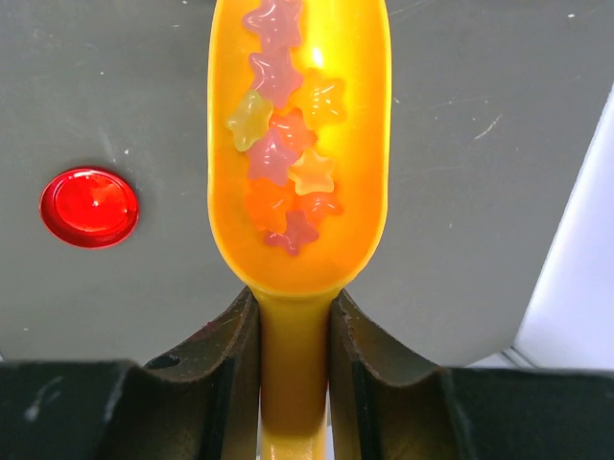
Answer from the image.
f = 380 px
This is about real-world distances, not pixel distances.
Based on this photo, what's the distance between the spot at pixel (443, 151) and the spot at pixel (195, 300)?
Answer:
302 mm
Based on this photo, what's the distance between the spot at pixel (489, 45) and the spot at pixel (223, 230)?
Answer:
373 mm
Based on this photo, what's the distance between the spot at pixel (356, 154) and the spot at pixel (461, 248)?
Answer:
428 mm
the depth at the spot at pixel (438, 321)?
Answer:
555 mm
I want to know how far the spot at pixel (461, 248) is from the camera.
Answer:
496 mm
